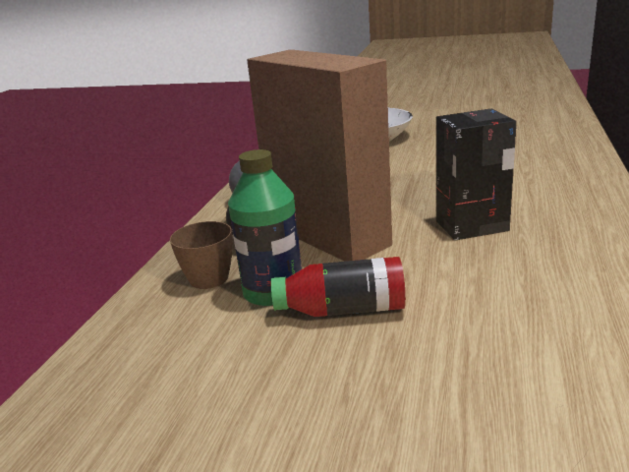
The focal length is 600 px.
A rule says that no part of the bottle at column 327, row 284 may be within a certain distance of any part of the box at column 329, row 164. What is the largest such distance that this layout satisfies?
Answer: 0.060 m
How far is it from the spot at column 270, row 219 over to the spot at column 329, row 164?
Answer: 0.106 m
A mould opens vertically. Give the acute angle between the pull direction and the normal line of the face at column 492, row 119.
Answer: 2°
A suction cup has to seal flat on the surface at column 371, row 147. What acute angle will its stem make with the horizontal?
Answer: 0°
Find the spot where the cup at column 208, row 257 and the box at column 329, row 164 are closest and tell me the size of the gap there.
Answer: 0.092 m
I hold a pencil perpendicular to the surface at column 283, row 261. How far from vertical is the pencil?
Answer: 90°
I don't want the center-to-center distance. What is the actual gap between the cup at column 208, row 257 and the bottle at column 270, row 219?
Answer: 0.014 m
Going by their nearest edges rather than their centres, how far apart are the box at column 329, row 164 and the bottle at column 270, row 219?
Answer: 0.057 m
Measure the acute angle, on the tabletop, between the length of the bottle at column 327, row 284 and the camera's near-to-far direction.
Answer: 89°
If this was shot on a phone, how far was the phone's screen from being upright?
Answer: 26°
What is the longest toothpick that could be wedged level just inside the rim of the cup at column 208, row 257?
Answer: 0.062 m
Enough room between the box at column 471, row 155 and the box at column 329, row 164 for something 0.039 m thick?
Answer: yes
